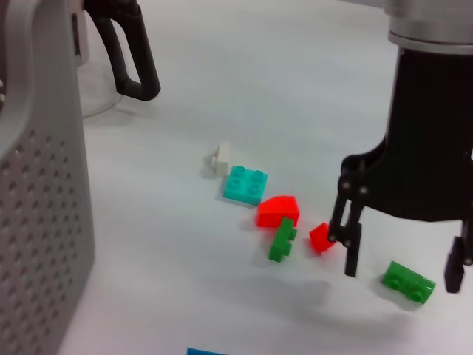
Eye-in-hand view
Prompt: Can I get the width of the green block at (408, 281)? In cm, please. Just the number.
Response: 1.7

